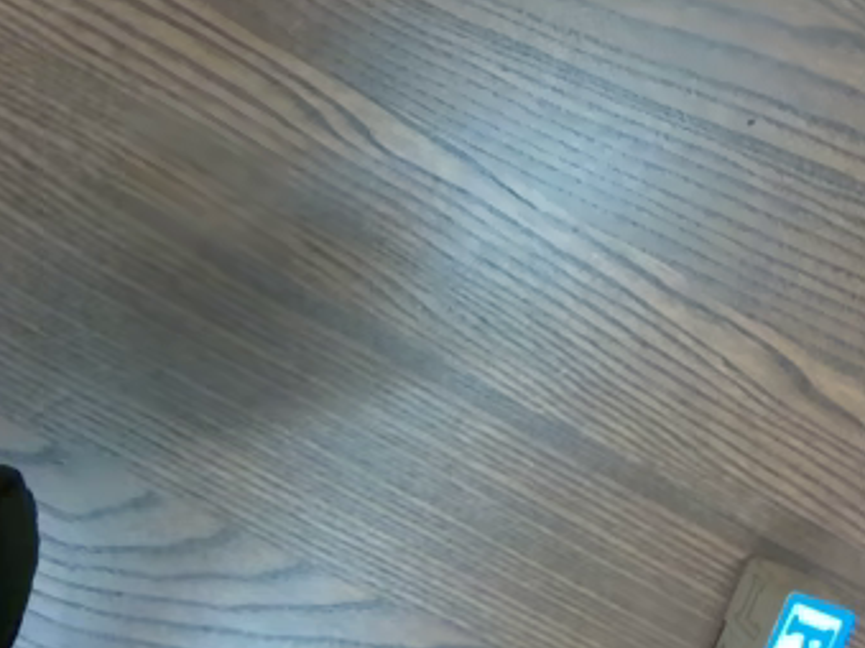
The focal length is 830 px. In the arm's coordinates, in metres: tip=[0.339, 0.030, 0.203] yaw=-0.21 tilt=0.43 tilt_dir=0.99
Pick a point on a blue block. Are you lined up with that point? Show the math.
Blue block: pixel (807, 639)
Where the gripper would land: (357, 281)
Offset right in the image: about 0.166 m
Offset up in the image: about -0.133 m
Image right, in the arm's axes = (cos(yaw), sin(yaw)) = (cos(-0.21), sin(-0.21)) = (0.978, -0.208)
Image up, in the arm's axes = (-sin(yaw), cos(yaw)) = (0.208, 0.978)
Move = offset right * image right + offset up * image up = 0.166 * (0.978, -0.208) + (-0.133) * (0.208, 0.978) = (0.135, -0.165) m
Goal = tip + move = (0.339, 0.030) + (0.135, -0.165) = (0.474, -0.135) m
Distance to move = sqrt(0.135^2 + (-0.165)^2) = 0.213 m
Lined up (within 0.02 m)? 0.213 >= 0.02, so no
